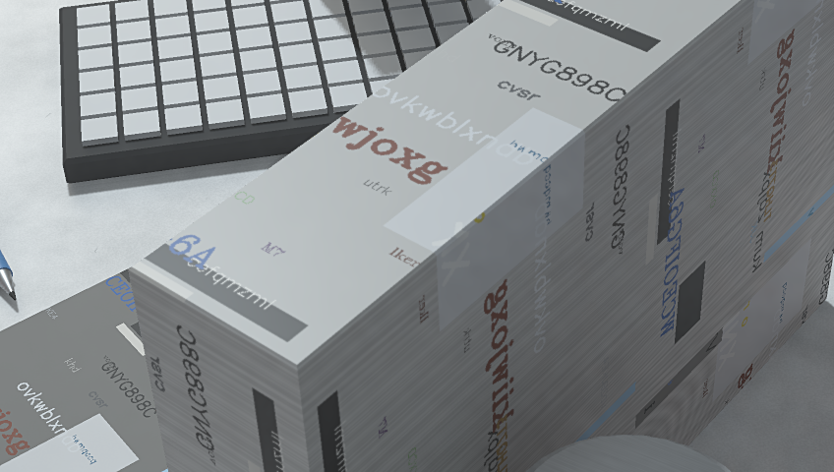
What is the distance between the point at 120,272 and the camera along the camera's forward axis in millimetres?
696

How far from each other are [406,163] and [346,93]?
1.077 ft

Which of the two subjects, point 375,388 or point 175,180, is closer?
point 375,388

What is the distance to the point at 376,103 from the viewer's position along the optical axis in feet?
1.584

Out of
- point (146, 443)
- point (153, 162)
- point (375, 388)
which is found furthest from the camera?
point (153, 162)

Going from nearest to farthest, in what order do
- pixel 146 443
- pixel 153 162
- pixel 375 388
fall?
pixel 375 388
pixel 146 443
pixel 153 162

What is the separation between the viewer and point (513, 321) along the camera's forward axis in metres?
0.482

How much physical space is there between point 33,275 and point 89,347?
0.074 m

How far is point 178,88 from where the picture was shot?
79.4cm

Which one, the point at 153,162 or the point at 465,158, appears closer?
the point at 465,158

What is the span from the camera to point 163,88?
31.28 inches

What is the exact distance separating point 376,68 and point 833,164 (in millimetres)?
245

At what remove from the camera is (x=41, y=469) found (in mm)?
616

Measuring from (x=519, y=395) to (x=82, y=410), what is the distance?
20.5cm

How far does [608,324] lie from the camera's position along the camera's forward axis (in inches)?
21.02

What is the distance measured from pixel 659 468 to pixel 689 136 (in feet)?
0.348

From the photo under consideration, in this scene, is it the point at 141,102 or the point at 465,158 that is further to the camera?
the point at 141,102

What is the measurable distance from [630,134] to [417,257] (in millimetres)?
93

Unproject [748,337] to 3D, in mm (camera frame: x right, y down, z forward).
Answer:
(124, 38, 639)

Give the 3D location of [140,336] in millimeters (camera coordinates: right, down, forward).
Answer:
(-108, 39, 667)

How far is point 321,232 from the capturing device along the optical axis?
0.441 meters

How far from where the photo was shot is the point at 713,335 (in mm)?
609

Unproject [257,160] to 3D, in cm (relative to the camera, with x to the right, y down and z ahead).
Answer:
(-7.3, -3.4, 77.7)
